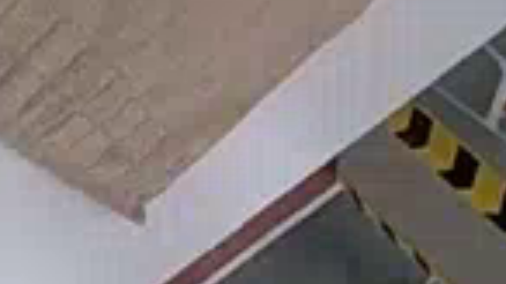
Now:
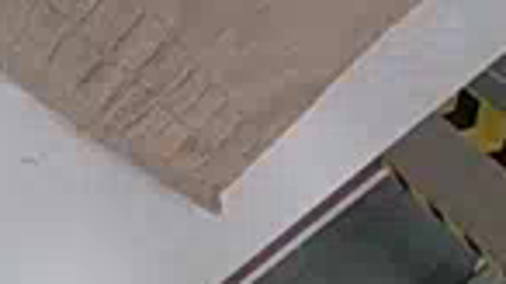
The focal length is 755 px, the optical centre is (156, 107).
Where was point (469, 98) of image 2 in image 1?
[422, 118]
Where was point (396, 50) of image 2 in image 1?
[329, 68]
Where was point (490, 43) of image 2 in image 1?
[425, 65]
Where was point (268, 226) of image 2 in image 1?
[198, 240]
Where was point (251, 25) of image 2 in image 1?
[174, 38]
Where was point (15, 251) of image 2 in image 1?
out of view
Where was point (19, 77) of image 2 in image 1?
out of view
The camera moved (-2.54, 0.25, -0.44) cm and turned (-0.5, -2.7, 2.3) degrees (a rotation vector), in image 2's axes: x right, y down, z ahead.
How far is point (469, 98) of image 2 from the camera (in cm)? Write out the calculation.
Same point in image 1: (422, 118)
Lens distortion: small
With the camera's turn undone = (422, 118) rotated by (0.5, 2.7, -2.3) degrees = (463, 100)
Shift in x = 463 - 469 = -6 px, too small to triangulate
Depth by eye: about 236.8 cm
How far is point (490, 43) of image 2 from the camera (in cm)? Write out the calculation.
Same point in image 1: (425, 65)
Lens distortion: small
With the camera's turn undone = (425, 65) rotated by (0.5, 2.7, -2.3) degrees = (464, 46)
Shift in x = 464 - 490 = -26 px
Pixels from centre = 464 - 156 = 308 px
Depth = (focal length * move right - pixels from centre * move ahead) / shift = (755 * (-2.54) - 308 * (-0.44)) / (-26) = (-1917.7 - (-135.52)) / (-26) = -1782.18 / (-26) = 68.5 cm
